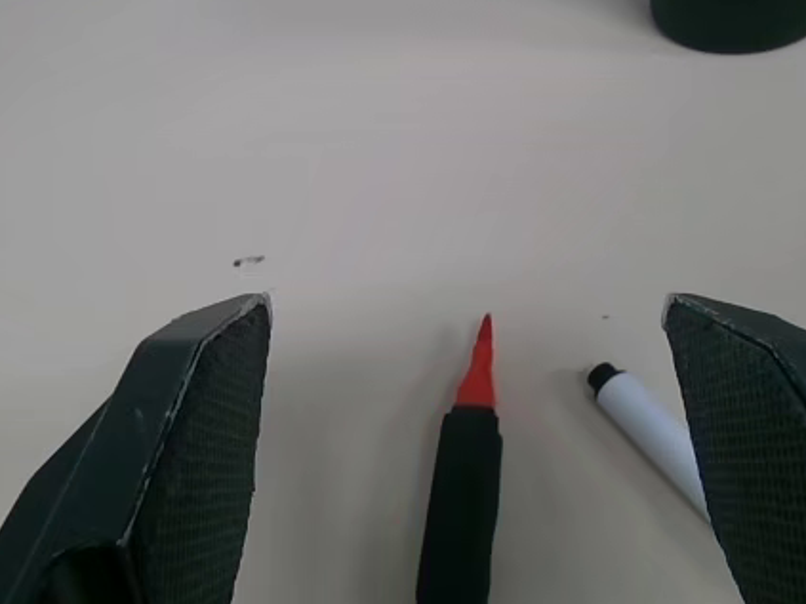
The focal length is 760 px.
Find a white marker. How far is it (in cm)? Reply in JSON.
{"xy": [648, 431], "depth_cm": 15.6}
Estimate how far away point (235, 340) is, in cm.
8.9
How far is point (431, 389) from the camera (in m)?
0.178
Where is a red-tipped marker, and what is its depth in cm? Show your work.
Position in the image: (458, 505)
Edges: (426, 508), (496, 515)
Apparent size = sqrt((496 - 426)^2 + (515 - 508)^2) = 70 px
Real size: about 1.4 cm
Distance = focal length * real size / apparent size = 760 * 1.4 / 70 = 15.2 cm
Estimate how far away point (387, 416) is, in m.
0.175
